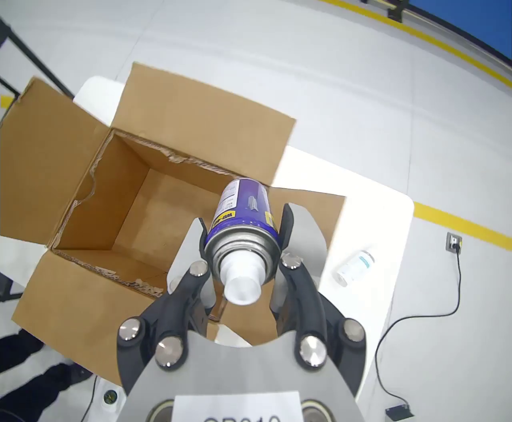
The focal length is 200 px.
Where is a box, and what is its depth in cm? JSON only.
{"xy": [113, 200], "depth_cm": 39.6}
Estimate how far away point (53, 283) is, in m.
0.28
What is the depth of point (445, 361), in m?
0.97
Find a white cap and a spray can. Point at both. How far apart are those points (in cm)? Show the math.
White cap: at (242, 268), depth ~ 8.4 cm
Spray can: at (242, 249), depth ~ 9.3 cm
Offset across the image ~ 0.6 cm
Depth offset = 9.3 - 8.4 = 0.9 cm
Total distance = sqrt(offset across the image**2 + depth offset**2) = sqrt(0.6**2 + 0.9**2) = 1.1 cm
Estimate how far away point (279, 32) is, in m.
1.46
